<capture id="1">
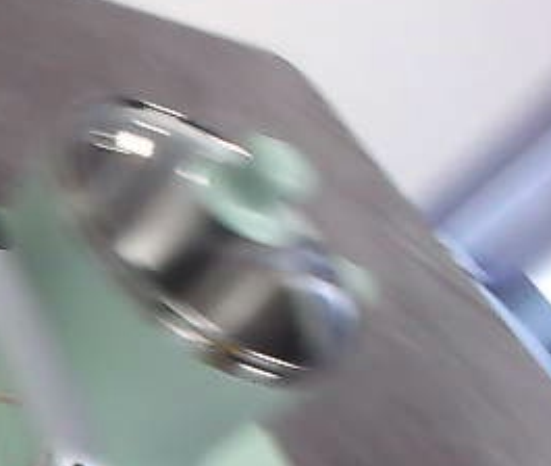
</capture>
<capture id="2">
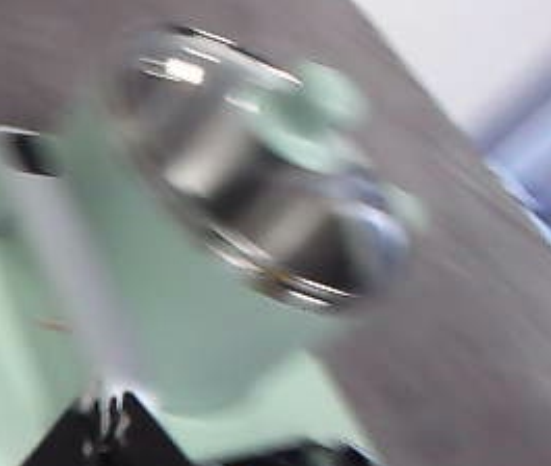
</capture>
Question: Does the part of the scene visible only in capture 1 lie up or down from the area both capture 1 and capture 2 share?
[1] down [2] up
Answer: [2]

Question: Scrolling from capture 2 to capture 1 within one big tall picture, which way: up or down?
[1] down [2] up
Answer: [2]

